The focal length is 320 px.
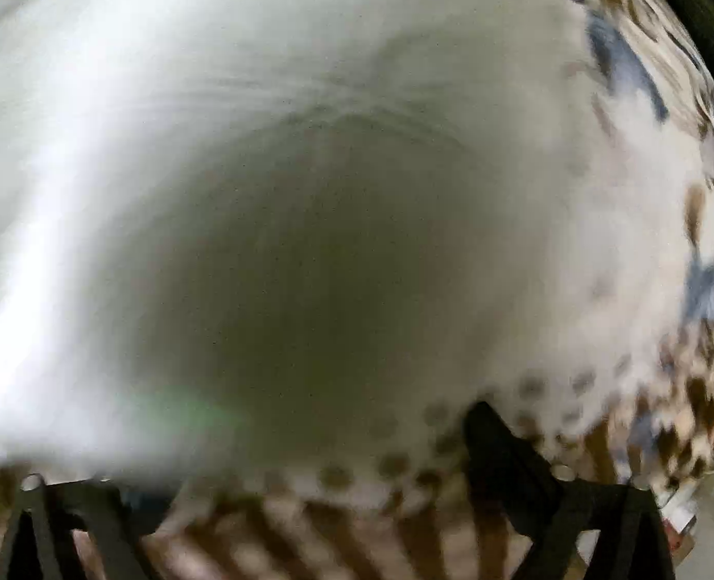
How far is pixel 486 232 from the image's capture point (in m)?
0.110

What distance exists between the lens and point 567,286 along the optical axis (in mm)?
122

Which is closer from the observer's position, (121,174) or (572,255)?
(121,174)

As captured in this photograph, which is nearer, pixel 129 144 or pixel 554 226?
pixel 129 144

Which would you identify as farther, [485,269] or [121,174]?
[485,269]

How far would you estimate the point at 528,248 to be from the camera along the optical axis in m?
0.115

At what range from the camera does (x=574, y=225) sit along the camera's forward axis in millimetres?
115

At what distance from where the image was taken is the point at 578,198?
0.113 meters

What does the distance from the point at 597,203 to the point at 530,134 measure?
0.159 ft

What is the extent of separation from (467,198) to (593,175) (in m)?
0.074

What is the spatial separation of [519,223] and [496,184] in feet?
0.059

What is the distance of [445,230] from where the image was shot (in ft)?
0.354

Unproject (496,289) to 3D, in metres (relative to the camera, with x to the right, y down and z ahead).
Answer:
(0.054, -0.001, 0.116)

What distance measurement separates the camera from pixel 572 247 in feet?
0.385

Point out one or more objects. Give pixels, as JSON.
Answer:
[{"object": "pants", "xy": [53, 222]}]

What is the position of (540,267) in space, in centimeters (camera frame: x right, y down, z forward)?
(7.7, -1.1, 11.8)

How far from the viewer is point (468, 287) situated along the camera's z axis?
0.375 ft

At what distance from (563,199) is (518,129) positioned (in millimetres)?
36
